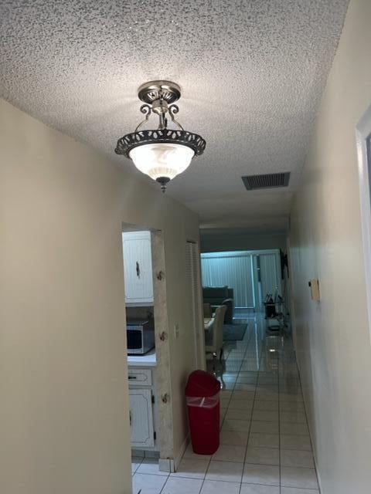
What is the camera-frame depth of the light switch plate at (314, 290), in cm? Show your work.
Edge pixels: (313, 278), (316, 301)
Actual size across the view ≈ 12.7 cm
Size in the image = √((316 - 313)² + (301 - 278)²) = 23 px
Focal length ≈ 350 px
Depth = focal length × actual size / size in the image = 350 × 12.7 / 23 = 193.3 cm
